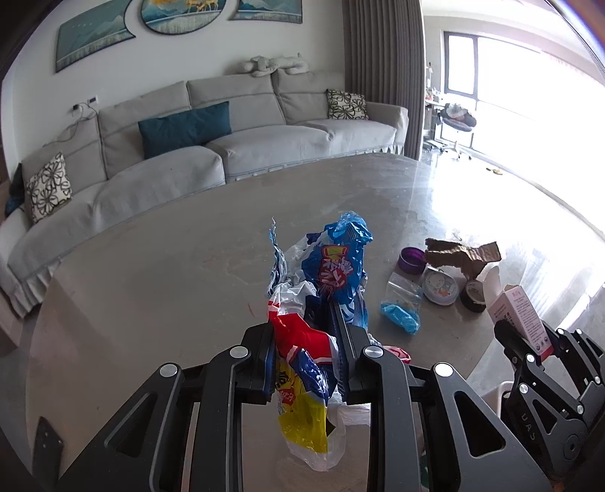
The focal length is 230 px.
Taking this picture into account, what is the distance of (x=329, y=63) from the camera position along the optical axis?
73.09 inches

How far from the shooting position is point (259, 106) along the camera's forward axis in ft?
5.099

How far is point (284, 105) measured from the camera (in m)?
1.655

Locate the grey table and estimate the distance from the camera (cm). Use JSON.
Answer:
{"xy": [151, 273], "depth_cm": 33.4}

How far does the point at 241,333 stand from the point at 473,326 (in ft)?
0.960

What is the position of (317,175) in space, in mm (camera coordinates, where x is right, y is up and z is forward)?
(40, 220, 628)

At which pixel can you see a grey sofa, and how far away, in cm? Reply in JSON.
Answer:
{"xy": [271, 146], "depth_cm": 121.4}

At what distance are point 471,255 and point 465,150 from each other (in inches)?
152.14

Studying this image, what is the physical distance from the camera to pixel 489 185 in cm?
178.7

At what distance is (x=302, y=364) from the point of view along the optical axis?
8.0cm

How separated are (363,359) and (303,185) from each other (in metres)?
0.539

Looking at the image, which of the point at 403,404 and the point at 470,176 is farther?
the point at 470,176

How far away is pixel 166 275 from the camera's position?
329 mm

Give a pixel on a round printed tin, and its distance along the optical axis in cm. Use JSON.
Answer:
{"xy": [440, 290], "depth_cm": 26.8}

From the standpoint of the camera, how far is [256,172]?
1227mm

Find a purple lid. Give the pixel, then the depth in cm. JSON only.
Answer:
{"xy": [412, 259], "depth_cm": 32.0}

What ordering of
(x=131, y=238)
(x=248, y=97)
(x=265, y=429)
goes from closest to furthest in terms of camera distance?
(x=265, y=429) < (x=131, y=238) < (x=248, y=97)

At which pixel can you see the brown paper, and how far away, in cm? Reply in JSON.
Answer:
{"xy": [461, 256], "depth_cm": 25.5}

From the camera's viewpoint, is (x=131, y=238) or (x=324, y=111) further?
(x=324, y=111)

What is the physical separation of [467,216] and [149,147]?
1639 mm

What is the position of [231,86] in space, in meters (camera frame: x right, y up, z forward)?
(-0.549, 1.291, 1.400)

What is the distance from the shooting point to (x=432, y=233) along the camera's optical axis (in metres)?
0.391
